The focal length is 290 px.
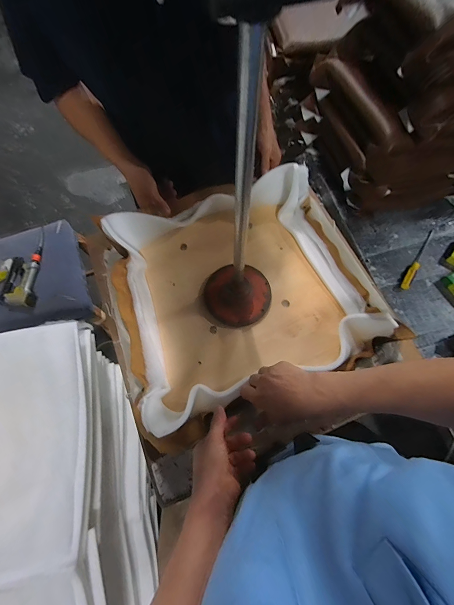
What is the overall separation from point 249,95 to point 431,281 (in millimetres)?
1044

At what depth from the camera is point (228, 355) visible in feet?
1.971

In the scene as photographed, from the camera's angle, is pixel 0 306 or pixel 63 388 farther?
pixel 0 306

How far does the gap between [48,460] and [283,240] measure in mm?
829

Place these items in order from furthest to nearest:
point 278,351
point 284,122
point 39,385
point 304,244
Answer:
point 284,122 > point 39,385 > point 304,244 > point 278,351

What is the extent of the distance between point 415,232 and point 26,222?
241.4 cm

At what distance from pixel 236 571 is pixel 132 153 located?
0.723 meters

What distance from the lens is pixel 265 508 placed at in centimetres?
29.7

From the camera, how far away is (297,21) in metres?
1.281

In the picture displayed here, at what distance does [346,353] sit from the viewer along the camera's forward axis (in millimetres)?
544

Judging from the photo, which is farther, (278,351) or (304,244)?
(304,244)

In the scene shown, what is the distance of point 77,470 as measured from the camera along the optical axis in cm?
74.8

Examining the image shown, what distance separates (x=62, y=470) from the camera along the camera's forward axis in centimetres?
74.2

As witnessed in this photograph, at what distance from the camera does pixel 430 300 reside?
98.0 cm

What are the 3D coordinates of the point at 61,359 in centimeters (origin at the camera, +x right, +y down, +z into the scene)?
(-47.5, 16.4, 82.1)

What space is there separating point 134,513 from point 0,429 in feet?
1.962

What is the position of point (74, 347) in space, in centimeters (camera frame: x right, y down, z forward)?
(-44.8, 13.2, 83.8)

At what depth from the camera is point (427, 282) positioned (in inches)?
39.45

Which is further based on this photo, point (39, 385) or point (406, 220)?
point (406, 220)

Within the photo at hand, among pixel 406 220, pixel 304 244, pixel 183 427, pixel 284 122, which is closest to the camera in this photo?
pixel 183 427

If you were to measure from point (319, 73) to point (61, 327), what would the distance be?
3.898 ft

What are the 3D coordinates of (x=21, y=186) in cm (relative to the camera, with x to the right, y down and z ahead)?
(-156.1, -88.6, 217.6)

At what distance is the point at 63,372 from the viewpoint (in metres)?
0.818
